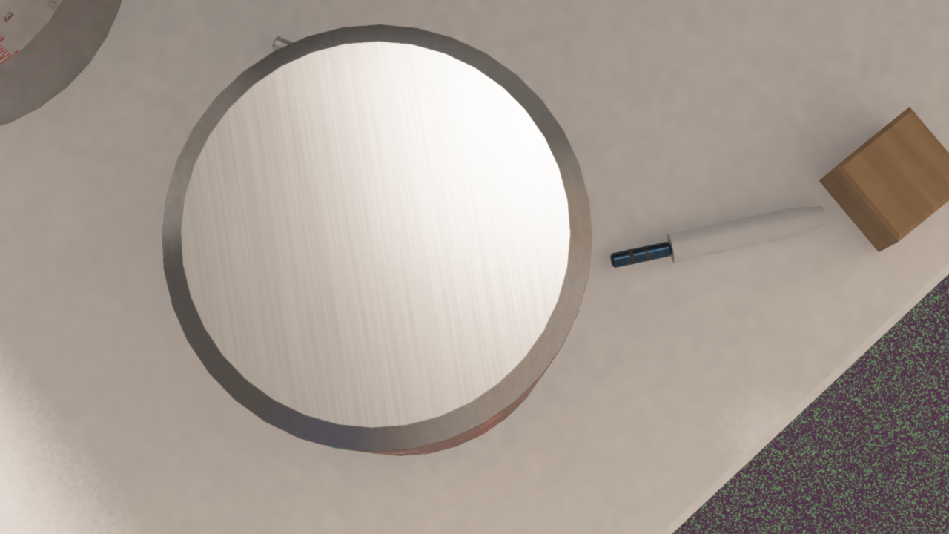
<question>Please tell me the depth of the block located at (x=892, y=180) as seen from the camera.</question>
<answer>39.2 cm.</answer>
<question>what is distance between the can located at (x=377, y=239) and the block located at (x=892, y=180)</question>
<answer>14.2 cm.</answer>
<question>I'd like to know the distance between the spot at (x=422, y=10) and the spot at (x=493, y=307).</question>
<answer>13.7 cm.</answer>
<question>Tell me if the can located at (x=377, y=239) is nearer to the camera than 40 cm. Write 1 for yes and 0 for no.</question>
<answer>1</answer>
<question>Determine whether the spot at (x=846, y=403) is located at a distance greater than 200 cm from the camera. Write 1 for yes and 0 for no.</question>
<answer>0</answer>
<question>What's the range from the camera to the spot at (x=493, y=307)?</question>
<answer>30.1 cm.</answer>
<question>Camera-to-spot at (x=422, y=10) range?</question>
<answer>41.9 cm.</answer>
